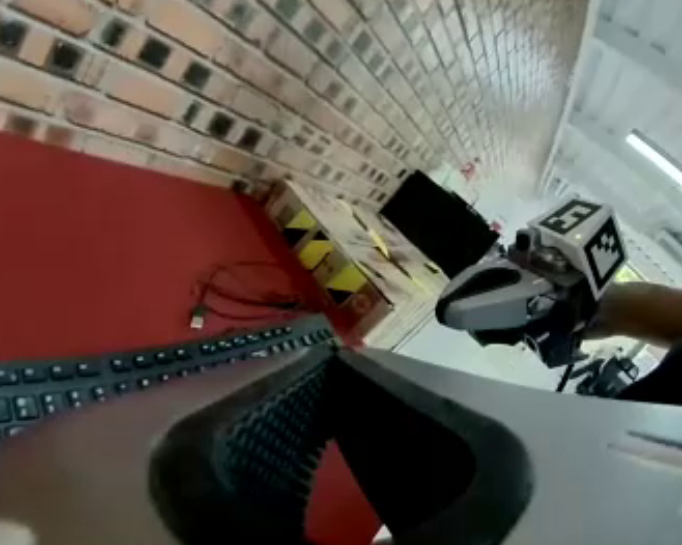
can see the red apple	No.
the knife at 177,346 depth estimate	Not in frame.
